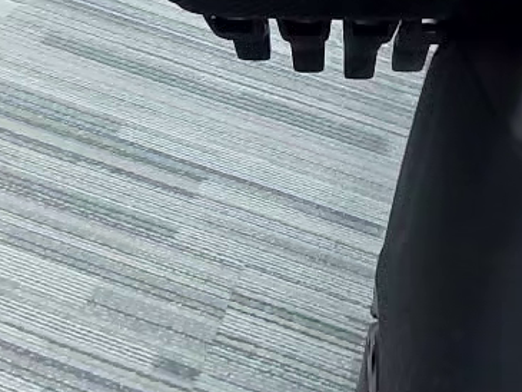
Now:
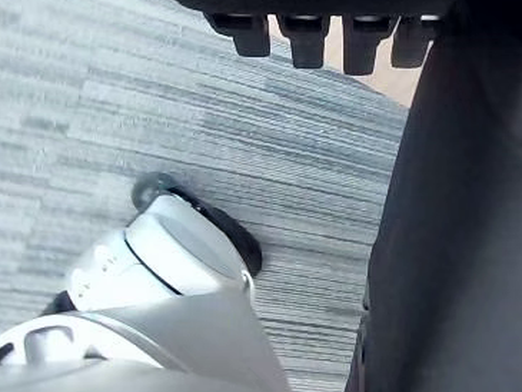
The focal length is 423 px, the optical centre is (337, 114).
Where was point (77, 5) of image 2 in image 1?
[230, 217]
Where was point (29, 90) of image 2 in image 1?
[167, 322]
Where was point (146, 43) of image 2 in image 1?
[294, 265]
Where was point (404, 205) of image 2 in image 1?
on the gripper
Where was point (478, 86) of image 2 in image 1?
on the gripper
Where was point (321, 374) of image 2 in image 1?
out of view
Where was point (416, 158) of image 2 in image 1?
on the gripper
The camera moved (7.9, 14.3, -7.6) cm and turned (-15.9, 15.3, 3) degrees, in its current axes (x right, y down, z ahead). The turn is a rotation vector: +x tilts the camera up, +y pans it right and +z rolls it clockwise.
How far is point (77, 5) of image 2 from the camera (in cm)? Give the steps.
Match in image 1: (230, 217)
Lens distortion: small
With the camera's turn undone = (230, 217) rotated by (15.9, -15.3, -3) degrees = (106, 111)
Parallax in y = 111 - 5 = 106 px
Pixels from centre = 111 - 114 = -3 px
Depth = (focal length * move down - pixels from centre * move ahead) / parallax = (423 * 14.3 - (-3) * (-7.6)) / 106 = (6048.9 - 22.8) / 106 = 6026.1 / 106 = 56.9 cm
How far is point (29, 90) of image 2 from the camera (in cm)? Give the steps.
Match in image 1: (167, 322)
Lens distortion: small
With the camera's turn undone = (167, 322) rotated by (15.9, -15.3, -3) degrees = (52, 221)
Parallax in y = 221 - 90 = 131 px
Pixels from centre = 221 - 114 = 107 px
Depth = (focal length * move down - pixels from centre * move ahead) / parallax = (423 * 14.3 - 107 * (-7.6)) / 131 = (6048.9 - (-813.2)) / 131 = 6862.1 / 131 = 52.4 cm
